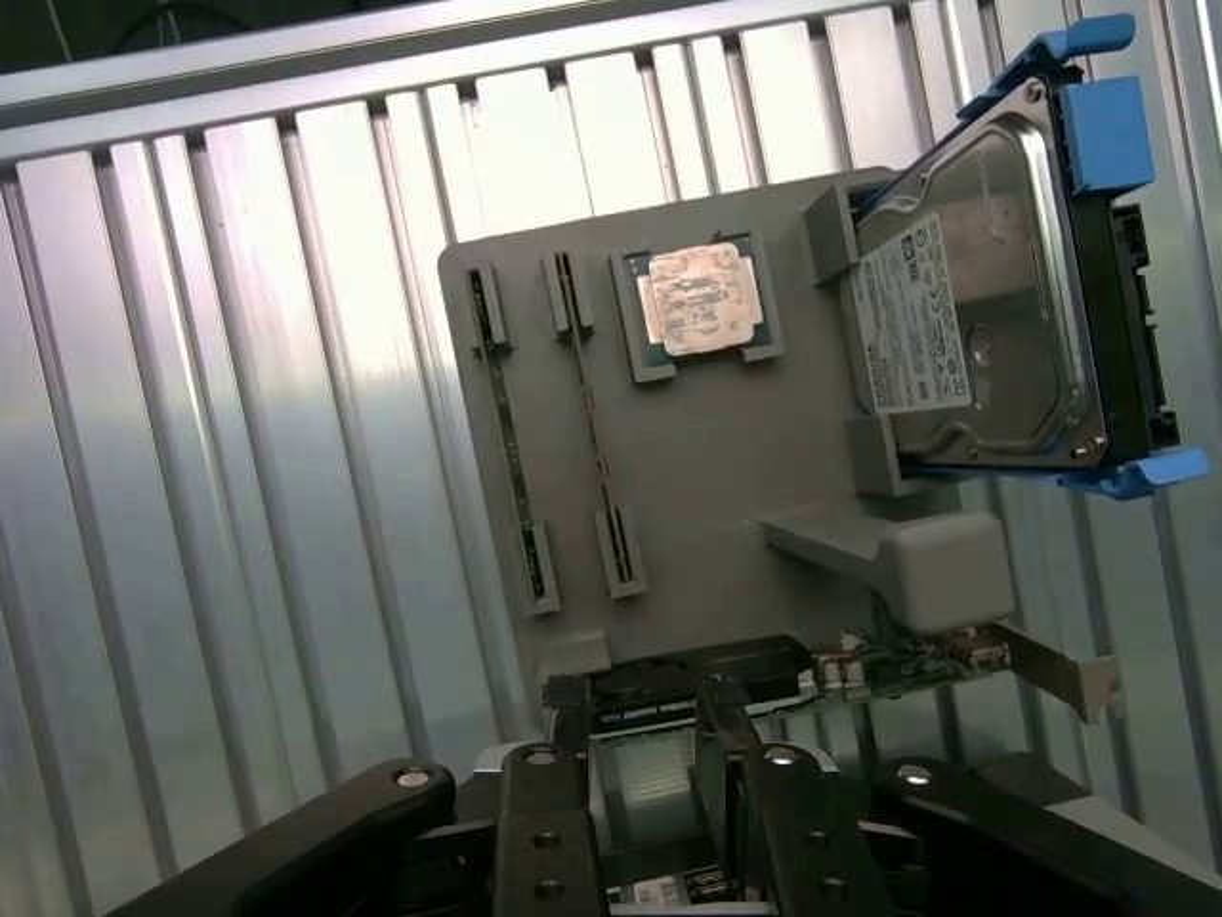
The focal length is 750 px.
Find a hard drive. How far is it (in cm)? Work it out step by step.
Position in the image: (999, 325)
Opposite edges: (966, 125), (1026, 467)
Size in the image = sqrt((1026 - 966)**2 + (467 - 125)**2) = 347 px
Real size ~ 10.0 cm
Distance from the camera = focal length * real size / size in the image = 750 * 10.0 / 347 = 21.6 cm
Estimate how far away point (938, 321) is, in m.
0.246
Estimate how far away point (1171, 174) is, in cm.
34.5
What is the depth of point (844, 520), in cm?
29.7
